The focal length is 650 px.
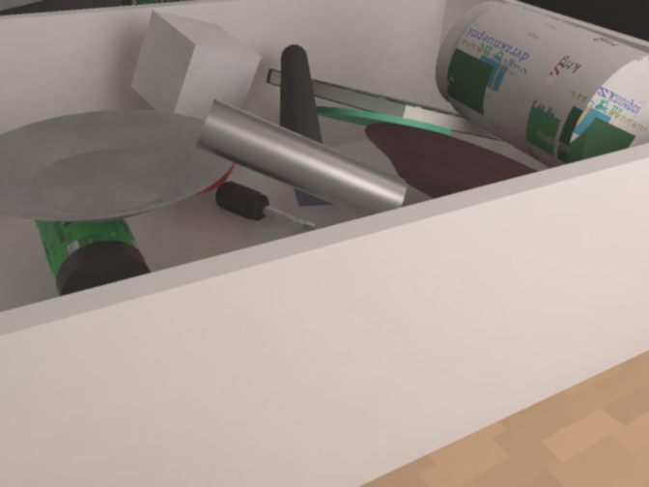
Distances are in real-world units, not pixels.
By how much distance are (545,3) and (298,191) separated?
26.48 inches

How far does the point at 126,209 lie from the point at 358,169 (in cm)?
13.4

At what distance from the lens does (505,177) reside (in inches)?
15.45

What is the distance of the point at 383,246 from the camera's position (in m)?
0.271

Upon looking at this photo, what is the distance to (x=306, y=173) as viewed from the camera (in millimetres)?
330

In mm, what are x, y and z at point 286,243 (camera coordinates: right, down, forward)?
(-15, 0, 254)

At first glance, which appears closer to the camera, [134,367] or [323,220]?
[134,367]

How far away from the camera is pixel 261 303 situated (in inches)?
9.90

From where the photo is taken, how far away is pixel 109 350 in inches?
8.87

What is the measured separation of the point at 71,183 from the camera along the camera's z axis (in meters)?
0.390

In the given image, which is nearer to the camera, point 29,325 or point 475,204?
point 29,325

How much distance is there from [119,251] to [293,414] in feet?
0.548

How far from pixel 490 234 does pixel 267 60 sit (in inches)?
15.61

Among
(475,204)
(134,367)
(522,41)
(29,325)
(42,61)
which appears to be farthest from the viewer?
(42,61)

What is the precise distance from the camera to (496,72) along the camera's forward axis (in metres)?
0.438

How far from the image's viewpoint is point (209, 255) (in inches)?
21.12

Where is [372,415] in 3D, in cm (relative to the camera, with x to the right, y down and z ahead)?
(2.4, 8.8, 33.2)
